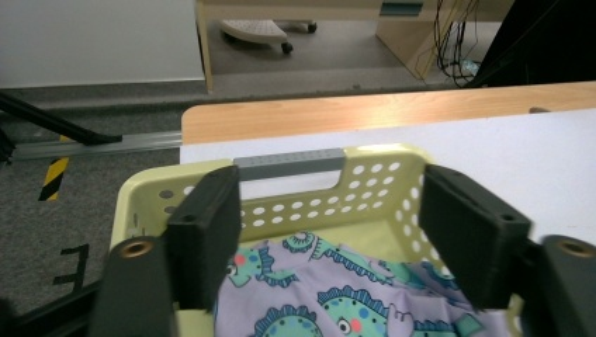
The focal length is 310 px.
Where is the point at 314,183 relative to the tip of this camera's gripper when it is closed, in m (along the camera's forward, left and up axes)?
(0.193, -0.006, -0.007)

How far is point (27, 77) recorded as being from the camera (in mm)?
1134

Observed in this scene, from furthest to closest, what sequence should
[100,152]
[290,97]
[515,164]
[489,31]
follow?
[489,31], [290,97], [100,152], [515,164]

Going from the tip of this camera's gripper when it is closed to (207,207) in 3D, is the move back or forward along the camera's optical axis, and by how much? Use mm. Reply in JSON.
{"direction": "back", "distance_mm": 39}

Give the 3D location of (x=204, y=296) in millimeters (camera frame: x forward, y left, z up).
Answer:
(69, 21, -29)

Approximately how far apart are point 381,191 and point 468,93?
347mm

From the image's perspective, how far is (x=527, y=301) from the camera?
0.208 feet

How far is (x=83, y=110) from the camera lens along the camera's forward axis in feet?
4.014

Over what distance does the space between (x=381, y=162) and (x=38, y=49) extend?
4.480 ft

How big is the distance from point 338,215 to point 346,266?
0.191ft

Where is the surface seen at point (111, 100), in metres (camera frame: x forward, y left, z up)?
(1.278, 0.788, 0.288)

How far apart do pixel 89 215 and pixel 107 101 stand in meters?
0.572

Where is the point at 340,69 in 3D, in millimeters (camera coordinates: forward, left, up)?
(1659, -231, 540)

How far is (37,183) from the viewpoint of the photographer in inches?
38.39

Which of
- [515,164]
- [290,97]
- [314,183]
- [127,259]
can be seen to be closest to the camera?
[127,259]

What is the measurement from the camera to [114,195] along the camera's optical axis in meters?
0.973

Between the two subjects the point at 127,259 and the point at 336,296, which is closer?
the point at 127,259

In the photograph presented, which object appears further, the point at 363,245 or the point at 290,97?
the point at 290,97

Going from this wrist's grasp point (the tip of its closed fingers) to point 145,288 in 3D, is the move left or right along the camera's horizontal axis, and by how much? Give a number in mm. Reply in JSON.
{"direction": "left", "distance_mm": 37}

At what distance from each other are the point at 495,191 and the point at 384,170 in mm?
175

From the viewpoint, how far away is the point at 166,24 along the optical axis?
1.135m

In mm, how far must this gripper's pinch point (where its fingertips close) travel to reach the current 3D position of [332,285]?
116

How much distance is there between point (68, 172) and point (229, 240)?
1196 mm

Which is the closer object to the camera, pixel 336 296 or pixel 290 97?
pixel 336 296

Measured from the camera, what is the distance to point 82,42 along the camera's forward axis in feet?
3.610

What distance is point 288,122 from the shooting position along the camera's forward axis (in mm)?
396

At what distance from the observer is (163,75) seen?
127.8 cm
